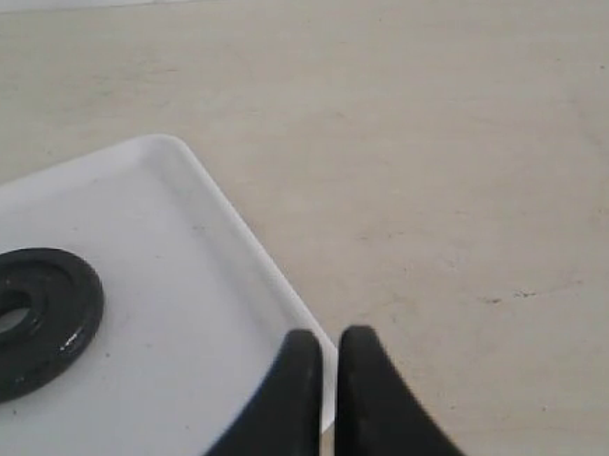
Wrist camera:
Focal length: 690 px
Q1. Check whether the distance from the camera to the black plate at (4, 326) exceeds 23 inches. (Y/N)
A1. N.

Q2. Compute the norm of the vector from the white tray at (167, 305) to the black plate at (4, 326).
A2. Roughly 3.2 inches.

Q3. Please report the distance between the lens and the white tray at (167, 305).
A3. Roughly 14.2 inches.

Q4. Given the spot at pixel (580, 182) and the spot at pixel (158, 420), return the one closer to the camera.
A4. The spot at pixel (158, 420).

